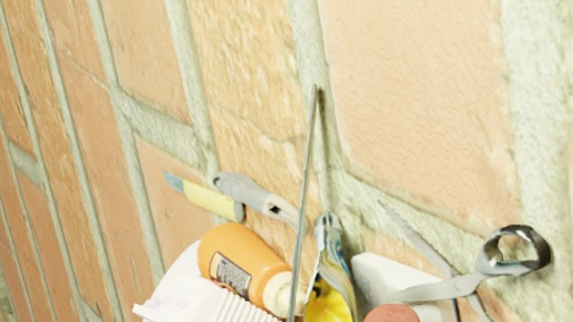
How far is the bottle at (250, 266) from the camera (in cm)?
111.9
